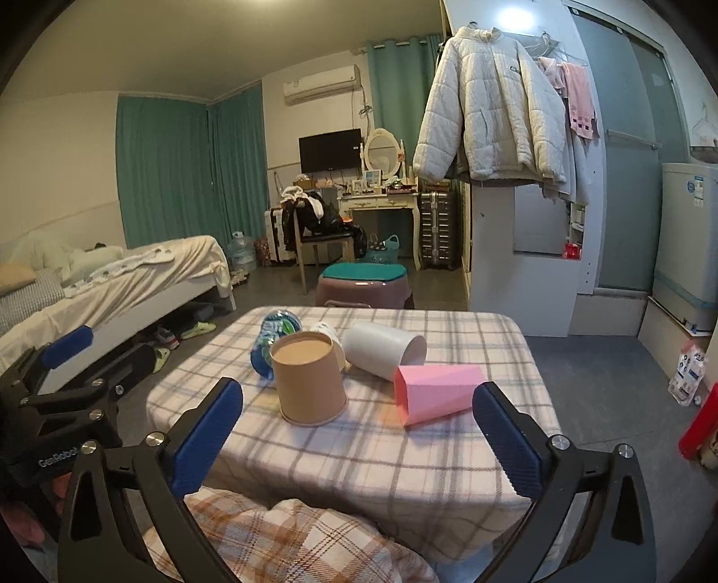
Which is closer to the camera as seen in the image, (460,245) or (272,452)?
(272,452)

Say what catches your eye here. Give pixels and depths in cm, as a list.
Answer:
- tablecloth (404,462): 24.2 cm
- plain white cup (386,350): 33.9 cm
- pink faceted cup (438,393): 27.0 cm

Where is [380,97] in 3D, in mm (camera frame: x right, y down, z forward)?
(230, -2127, 2321)

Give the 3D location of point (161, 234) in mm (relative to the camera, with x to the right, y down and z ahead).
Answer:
(-2369, -803, 2649)

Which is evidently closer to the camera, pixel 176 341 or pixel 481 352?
pixel 481 352

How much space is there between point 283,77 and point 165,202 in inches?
84.25

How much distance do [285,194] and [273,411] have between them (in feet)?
6.54

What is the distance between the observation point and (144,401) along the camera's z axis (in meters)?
1.00

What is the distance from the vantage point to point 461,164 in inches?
38.76

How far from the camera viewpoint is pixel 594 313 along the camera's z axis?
1.13m

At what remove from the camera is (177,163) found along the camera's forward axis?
2.69 meters

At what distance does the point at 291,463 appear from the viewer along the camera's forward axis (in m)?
0.25

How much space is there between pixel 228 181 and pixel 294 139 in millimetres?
1220

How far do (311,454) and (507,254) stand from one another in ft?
4.11

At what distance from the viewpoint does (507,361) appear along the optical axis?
371mm

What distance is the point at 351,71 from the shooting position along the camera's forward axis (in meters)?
2.19

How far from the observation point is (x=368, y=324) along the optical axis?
384 millimetres

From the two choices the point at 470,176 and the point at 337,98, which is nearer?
the point at 470,176
